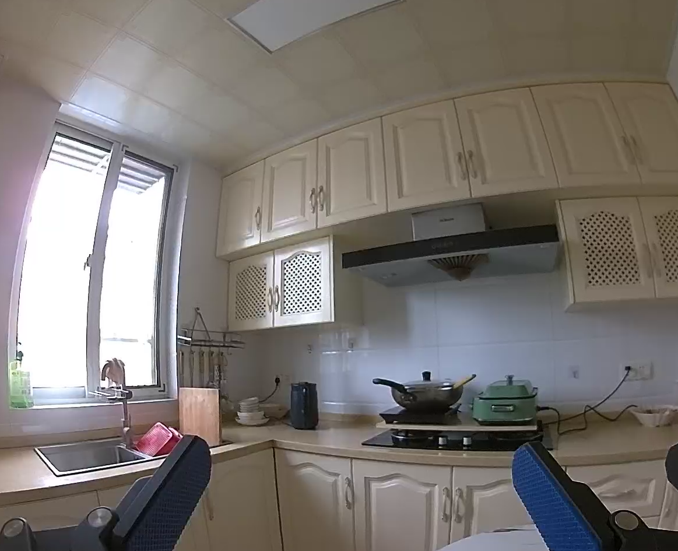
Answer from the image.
I need to know which is nearer the camera, pixel [202, 256] or pixel [595, 211].
It looks like pixel [595, 211] is nearer.
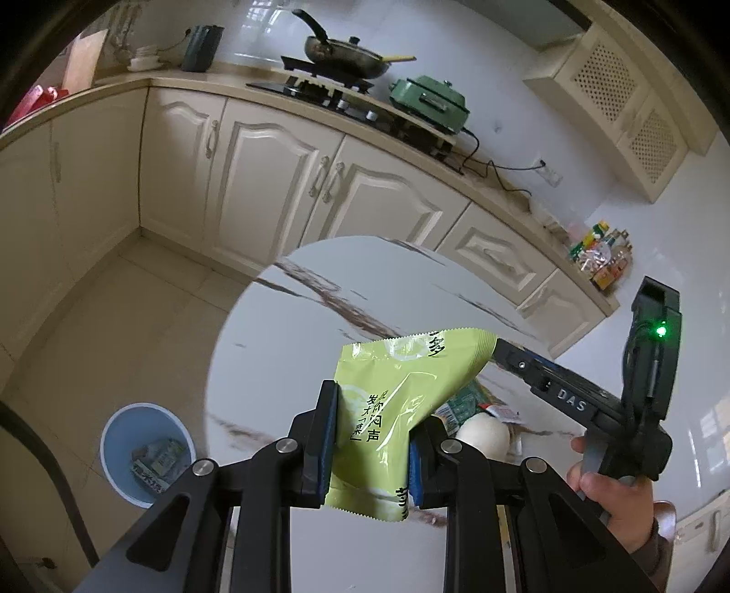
I need to know which is nearer the camera, pixel [155, 197] or pixel [311, 366].
It looks like pixel [311, 366] is nearer.
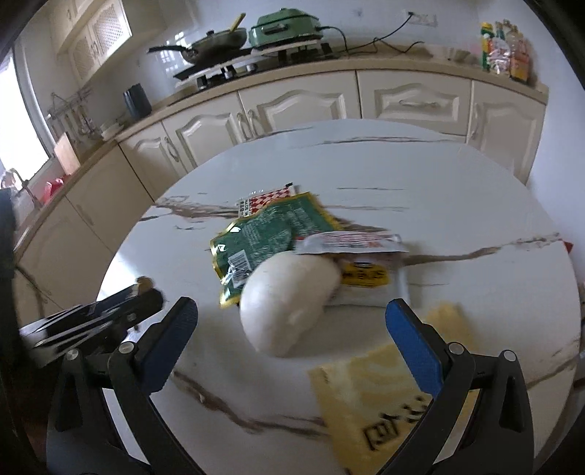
I need to know which is nearer the camera, pixel [308, 369] or pixel [238, 198].
It looks like pixel [308, 369] is nearer.
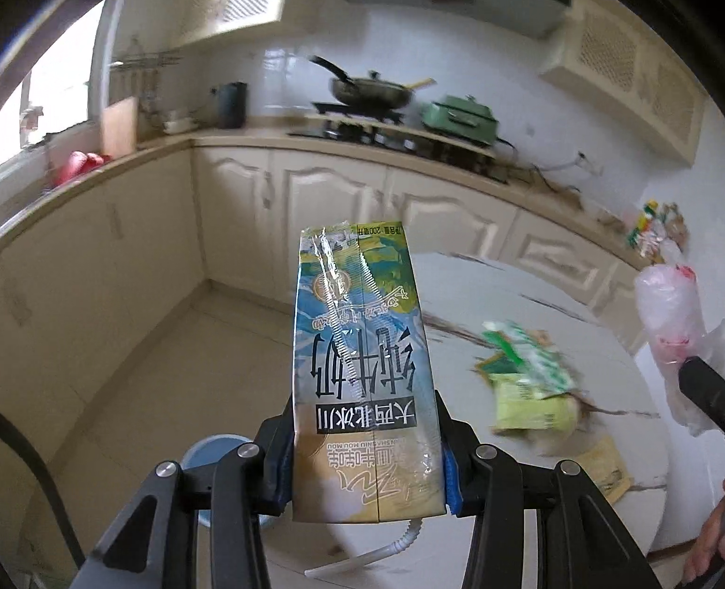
I need to know which is nearer the camera, pixel [332, 509] or pixel [398, 294].
It looks like pixel [332, 509] is nearer.
